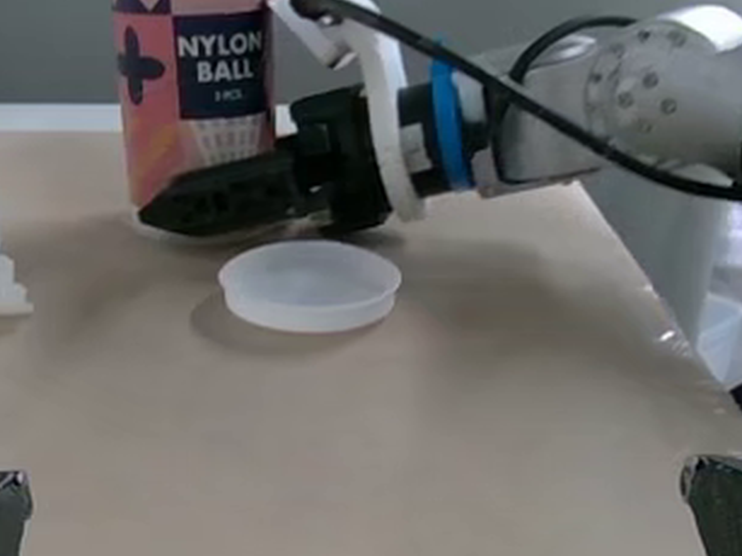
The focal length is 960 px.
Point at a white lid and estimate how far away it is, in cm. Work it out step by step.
Position in the image: (298, 286)
Opposite edges: (223, 286), (397, 286)
Size in the image = 397 − 223 = 174 px
Actual size ≈ 6.8 cm
Distance = focal length × actual size ÷ size in the image = 960 × 6.8 ÷ 174 = 37.5 cm
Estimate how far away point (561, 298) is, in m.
0.381
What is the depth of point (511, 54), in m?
0.393
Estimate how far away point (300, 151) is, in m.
0.408
